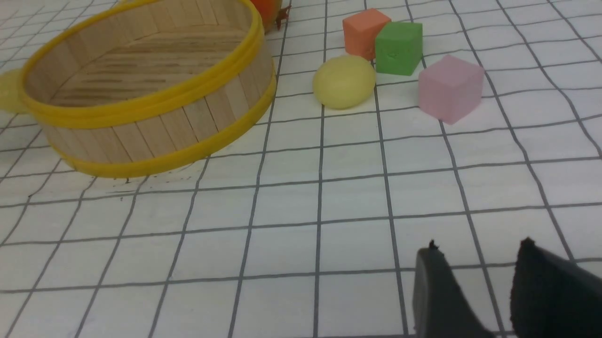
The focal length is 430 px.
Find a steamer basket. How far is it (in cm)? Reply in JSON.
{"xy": [141, 136], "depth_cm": 32.4}
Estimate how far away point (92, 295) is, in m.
0.286
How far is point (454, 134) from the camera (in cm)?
32.9
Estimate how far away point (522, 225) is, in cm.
26.1
